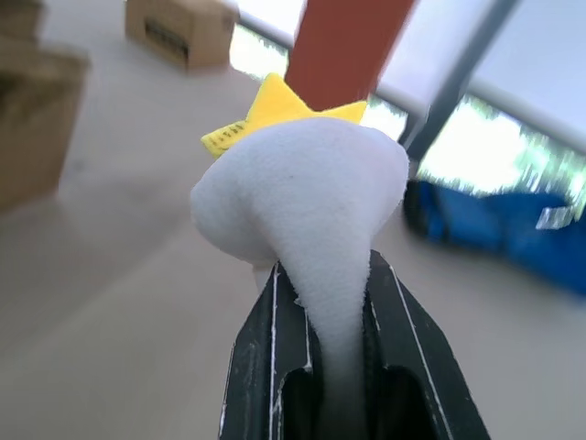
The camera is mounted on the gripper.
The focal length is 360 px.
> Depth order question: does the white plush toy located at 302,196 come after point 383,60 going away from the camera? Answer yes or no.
No
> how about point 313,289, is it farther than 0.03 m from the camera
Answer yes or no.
Yes
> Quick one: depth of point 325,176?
~0.072 m
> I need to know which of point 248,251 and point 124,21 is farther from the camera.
Point 124,21
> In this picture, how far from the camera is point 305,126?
~0.080 m
